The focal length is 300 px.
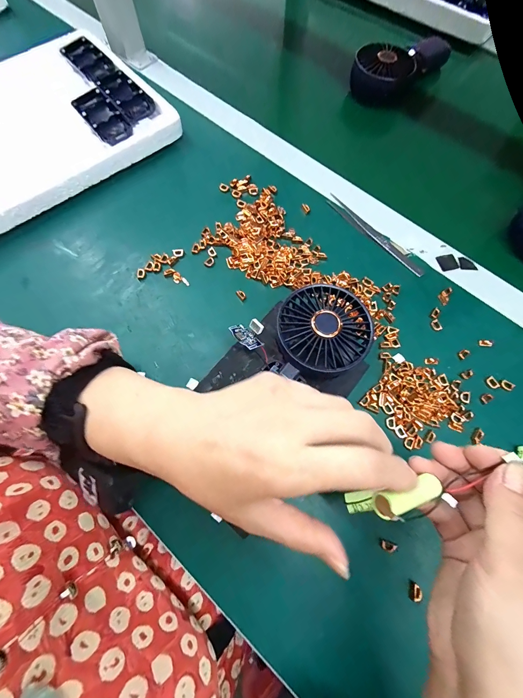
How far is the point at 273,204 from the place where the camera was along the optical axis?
15.04 inches

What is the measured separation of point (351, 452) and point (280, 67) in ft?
3.412

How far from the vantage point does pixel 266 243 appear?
35.9cm

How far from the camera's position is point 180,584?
0.274m

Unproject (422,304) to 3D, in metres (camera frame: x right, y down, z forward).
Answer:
(0.180, -0.050, 0.342)

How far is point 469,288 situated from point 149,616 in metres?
0.429

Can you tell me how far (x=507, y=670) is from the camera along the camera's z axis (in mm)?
136

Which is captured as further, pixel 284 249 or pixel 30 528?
pixel 284 249

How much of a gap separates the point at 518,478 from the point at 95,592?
10.61 inches

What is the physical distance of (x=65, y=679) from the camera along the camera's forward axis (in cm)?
16.4

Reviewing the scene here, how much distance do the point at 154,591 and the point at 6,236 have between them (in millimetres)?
409

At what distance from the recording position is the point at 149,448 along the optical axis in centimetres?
17.6

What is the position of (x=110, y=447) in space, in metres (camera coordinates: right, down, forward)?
(-0.091, 0.059, 0.184)

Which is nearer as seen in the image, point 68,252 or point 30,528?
point 30,528

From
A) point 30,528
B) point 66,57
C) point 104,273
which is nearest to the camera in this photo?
point 30,528

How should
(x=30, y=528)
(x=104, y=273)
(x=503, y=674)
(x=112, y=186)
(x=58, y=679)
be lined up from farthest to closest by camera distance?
1. (x=112, y=186)
2. (x=104, y=273)
3. (x=30, y=528)
4. (x=58, y=679)
5. (x=503, y=674)

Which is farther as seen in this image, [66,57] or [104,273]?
[66,57]

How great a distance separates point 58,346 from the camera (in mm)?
214

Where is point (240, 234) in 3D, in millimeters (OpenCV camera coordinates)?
(-25, -135, 362)

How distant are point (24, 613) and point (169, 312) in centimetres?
24.9

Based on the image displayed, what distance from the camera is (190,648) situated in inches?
8.10

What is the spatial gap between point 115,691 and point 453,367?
0.361m

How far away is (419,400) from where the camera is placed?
0.300 m
